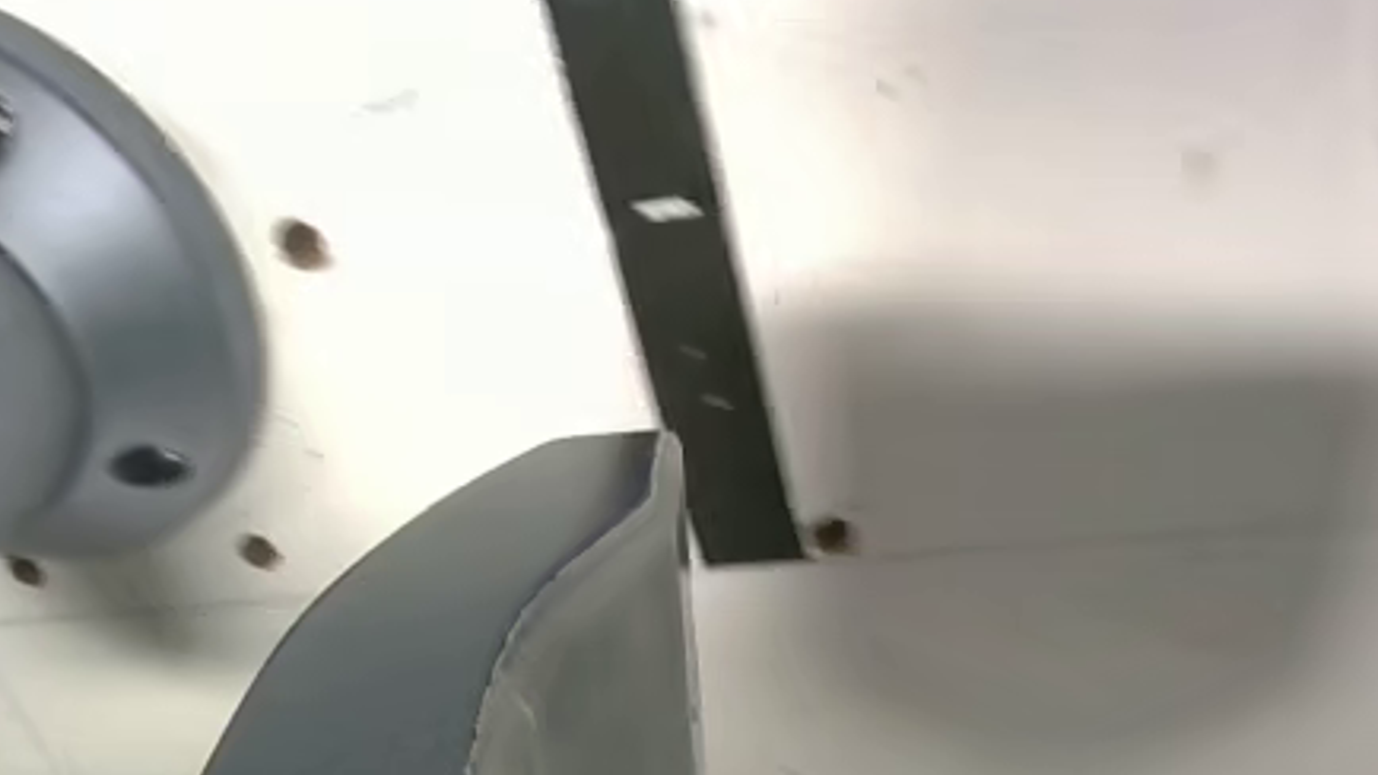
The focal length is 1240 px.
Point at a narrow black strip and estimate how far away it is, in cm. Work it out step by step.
Position in the image: (639, 150)
Edge pixels: (598, 191), (711, 159)
Apparent size = sqrt((711 - 598)^2 + (191 - 159)^2) = 117 px
Actual size: about 1.8 cm
Distance from the camera = focal length * actual size / apparent size = 1240 * 1.8 / 117 = 19.1 cm
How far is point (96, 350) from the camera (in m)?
0.202
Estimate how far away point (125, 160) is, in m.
0.193
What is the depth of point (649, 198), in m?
0.191
